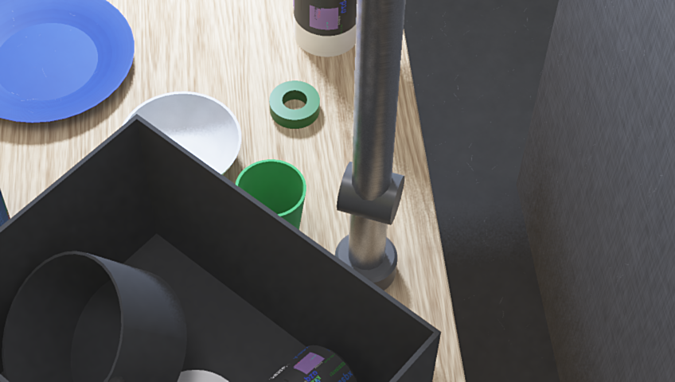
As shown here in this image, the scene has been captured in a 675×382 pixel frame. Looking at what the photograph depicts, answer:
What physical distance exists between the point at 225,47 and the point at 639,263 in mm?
664

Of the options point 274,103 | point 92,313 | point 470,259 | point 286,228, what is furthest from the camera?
point 470,259

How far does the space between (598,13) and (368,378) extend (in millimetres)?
825

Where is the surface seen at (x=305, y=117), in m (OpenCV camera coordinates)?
(-0.040, -0.092, 1.592)

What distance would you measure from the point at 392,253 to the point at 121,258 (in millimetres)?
312

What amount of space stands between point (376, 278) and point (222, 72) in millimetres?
385

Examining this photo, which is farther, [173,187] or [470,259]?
[470,259]

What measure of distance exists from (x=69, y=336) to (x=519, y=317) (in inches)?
48.18

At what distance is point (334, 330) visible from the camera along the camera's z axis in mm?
1341

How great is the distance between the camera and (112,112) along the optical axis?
5.298 ft

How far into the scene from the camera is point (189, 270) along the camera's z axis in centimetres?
147.8

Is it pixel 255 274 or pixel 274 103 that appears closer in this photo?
pixel 255 274

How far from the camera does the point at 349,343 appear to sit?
1337mm

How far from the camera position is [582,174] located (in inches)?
82.43

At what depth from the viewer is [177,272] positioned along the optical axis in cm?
147.6

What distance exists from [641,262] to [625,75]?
10.57 inches

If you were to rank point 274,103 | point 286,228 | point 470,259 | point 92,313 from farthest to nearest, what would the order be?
point 470,259
point 274,103
point 92,313
point 286,228

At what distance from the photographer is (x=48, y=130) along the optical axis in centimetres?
159.6

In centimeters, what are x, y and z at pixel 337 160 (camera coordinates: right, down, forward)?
(0.0, -3.8, 157.8)

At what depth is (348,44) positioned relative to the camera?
5.489 feet

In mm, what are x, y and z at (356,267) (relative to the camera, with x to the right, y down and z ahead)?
(21, 86, 1447)

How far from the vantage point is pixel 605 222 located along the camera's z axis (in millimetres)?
1979
